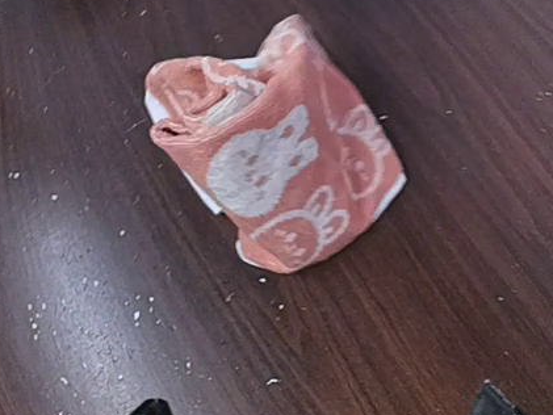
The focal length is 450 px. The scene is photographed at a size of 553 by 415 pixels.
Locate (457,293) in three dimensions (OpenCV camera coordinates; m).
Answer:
(0.120, 0.059, 0.277)

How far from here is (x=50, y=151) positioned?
34.5 cm

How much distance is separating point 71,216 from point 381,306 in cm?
23.8

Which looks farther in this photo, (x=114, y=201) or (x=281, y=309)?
(x=114, y=201)

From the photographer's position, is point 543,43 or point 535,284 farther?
point 543,43

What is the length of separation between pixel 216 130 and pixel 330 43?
0.18 metres

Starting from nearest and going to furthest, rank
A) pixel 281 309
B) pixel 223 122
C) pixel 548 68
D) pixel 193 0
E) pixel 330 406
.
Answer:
1. pixel 223 122
2. pixel 330 406
3. pixel 281 309
4. pixel 548 68
5. pixel 193 0

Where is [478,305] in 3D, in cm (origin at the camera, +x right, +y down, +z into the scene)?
(13.4, 6.7, 27.2)

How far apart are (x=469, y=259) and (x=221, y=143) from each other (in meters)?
0.18

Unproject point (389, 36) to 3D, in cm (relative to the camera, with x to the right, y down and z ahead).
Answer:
(9.6, -14.8, 35.6)

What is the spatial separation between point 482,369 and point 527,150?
172mm

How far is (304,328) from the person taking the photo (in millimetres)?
279

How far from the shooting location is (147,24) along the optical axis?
15.21 inches

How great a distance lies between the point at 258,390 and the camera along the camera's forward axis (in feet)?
0.88

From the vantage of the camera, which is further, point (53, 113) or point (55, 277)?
point (53, 113)

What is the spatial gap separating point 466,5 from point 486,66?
0.246ft

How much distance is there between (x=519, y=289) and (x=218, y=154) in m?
0.22

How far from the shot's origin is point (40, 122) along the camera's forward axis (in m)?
0.36

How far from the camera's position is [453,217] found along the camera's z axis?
295mm

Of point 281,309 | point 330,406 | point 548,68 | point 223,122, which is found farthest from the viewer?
point 548,68

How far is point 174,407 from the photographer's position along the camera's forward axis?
268mm

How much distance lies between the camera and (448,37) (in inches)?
13.83

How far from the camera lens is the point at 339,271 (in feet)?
0.95
